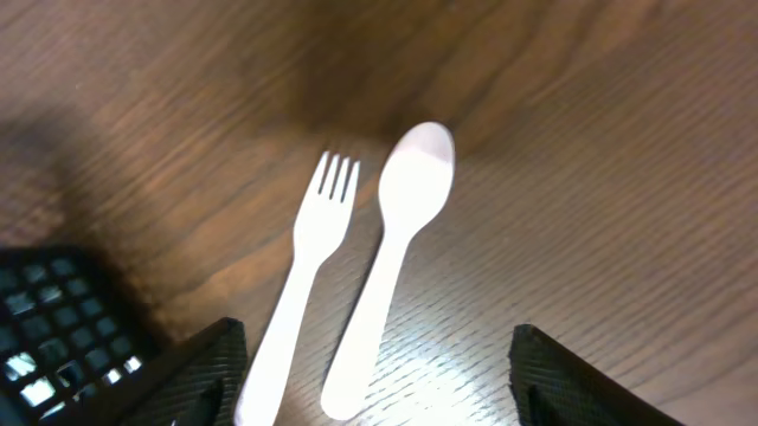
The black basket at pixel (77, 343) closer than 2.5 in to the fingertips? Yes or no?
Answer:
No.
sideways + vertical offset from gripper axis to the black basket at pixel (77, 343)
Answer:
5.2 in to the left, then 2.1 in down.
